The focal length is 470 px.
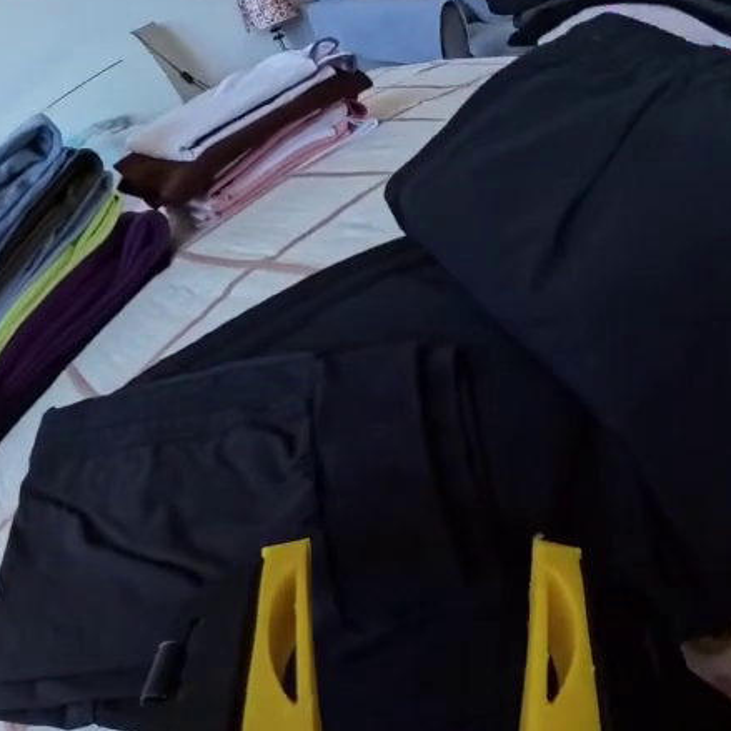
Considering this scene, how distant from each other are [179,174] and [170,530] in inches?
21.79

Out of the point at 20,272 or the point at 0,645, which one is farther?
the point at 20,272

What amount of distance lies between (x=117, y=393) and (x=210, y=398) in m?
0.11

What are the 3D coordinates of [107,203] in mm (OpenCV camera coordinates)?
(-343, -246, 602)

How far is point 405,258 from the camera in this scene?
0.41 metres

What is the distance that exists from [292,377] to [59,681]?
0.839 ft

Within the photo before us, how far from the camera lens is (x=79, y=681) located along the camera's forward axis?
20.8cm

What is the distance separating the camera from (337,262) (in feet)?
1.45

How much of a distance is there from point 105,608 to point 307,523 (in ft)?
0.49

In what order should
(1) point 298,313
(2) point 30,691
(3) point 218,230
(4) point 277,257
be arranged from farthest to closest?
1. (3) point 218,230
2. (4) point 277,257
3. (1) point 298,313
4. (2) point 30,691

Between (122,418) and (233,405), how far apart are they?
11.7 centimetres

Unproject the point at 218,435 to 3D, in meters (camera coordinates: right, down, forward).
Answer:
(-0.101, 0.044, 0.316)

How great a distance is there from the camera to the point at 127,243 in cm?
63.1

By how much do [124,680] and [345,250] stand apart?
0.41m

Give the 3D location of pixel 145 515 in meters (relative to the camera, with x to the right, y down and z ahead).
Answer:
(-0.150, 0.090, 0.286)

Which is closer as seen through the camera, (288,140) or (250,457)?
(250,457)

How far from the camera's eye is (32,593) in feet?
0.88

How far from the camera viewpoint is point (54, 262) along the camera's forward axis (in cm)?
57.0

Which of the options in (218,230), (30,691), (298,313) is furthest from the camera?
(218,230)

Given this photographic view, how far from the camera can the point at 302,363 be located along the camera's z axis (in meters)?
0.33

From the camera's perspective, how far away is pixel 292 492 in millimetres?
259

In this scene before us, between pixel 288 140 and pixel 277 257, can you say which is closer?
pixel 277 257

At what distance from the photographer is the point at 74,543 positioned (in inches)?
11.38
